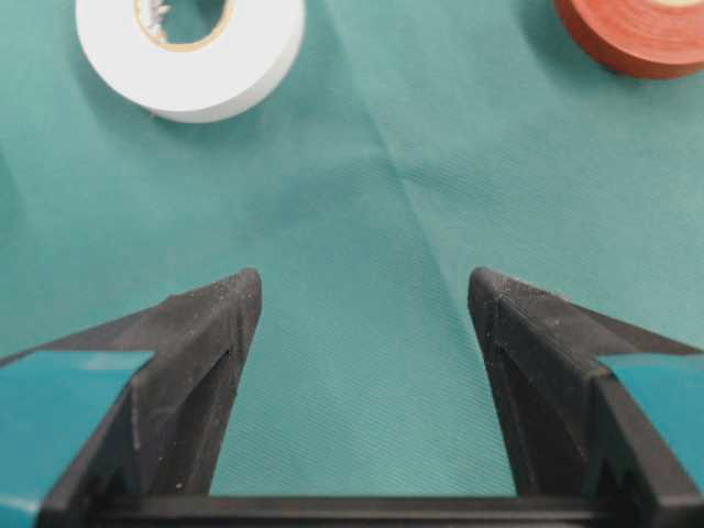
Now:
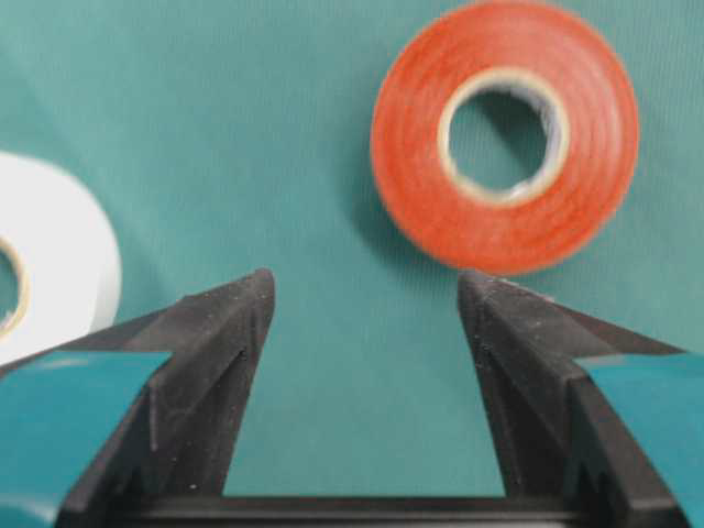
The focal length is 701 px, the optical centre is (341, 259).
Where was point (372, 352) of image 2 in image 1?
[514, 138]
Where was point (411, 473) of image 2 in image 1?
[530, 254]
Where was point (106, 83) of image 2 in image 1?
out of view
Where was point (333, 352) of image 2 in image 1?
[479, 132]
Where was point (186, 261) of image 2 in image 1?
[362, 31]
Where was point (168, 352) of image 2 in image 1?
on the gripper
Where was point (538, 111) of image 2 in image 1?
out of view
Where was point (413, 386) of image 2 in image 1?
[546, 175]
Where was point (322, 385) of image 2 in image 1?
[463, 160]
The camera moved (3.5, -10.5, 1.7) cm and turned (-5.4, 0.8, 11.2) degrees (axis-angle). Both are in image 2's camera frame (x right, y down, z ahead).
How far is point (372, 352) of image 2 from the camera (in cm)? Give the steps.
Same point in image 1: (514, 138)
Lens distortion: small
Corrected for the turn = (514, 138) rotated by (5.4, -0.8, -11.2) degrees = (474, 38)
Disparity in y = 38 - 352 = -314 px
Pixels from centre = 38 - 259 = -221 px
Depth = (focal length * move down - pixels from centre * move ahead) / disparity = (701 * (-10.5) - (-221) * 1.7) / (-314) = (-7360.5 - (-375.7)) / (-314) = -6984.8 / (-314) = 22.2 cm
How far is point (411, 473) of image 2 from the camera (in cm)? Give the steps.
Same point in image 1: (530, 254)
Lens distortion: small
Corrected for the turn = (530, 254) rotated by (5.4, -0.8, -11.2) degrees = (510, 152)
Disparity in y = 152 - 473 = -321 px
Pixels from centre = 152 - 259 = -107 px
Depth = (focal length * move down - pixels from centre * move ahead) / disparity = (701 * (-10.5) - (-107) * 1.7) / (-321) = (-7360.5 - (-181.9)) / (-321) = -7178.6 / (-321) = 22.4 cm
